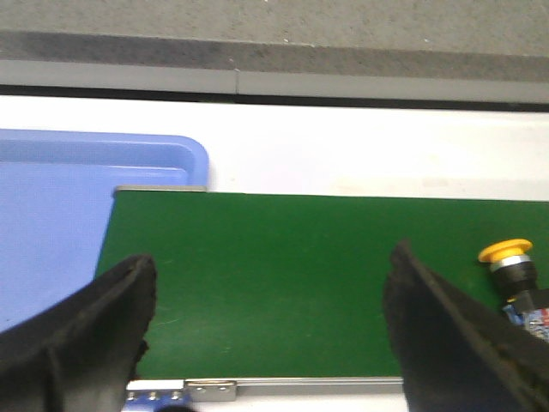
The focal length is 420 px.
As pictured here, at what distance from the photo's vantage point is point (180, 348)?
292mm

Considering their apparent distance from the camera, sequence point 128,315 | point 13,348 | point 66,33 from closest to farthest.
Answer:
point 13,348, point 128,315, point 66,33

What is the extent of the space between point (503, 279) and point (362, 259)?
0.11 meters

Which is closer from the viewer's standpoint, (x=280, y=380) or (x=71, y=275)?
(x=280, y=380)

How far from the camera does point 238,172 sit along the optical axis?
46.2cm

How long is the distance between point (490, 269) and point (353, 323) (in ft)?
0.41

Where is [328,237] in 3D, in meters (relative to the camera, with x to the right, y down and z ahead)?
(0.044, 0.042, 0.350)

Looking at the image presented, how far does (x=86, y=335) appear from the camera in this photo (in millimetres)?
77

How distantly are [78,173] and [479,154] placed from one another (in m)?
0.45

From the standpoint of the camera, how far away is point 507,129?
1.737 ft

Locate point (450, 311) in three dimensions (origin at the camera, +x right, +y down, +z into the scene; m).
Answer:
(0.033, 0.024, 0.081)

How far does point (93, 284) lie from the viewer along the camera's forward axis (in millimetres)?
92

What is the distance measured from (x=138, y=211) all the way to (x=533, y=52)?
17.55 inches

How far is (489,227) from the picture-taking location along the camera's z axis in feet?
1.20

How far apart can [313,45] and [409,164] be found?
0.17 metres

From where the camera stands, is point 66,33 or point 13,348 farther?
point 66,33

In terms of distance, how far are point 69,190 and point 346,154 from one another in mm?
300

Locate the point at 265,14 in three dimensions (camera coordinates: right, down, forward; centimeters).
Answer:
(-1.1, -19.3, 47.2)

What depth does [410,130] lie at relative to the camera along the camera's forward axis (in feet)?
1.70

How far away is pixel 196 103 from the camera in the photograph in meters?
0.52

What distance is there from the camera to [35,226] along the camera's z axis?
407 millimetres

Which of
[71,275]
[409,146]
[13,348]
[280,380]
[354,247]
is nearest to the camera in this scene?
[13,348]

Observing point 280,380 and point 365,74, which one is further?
point 365,74
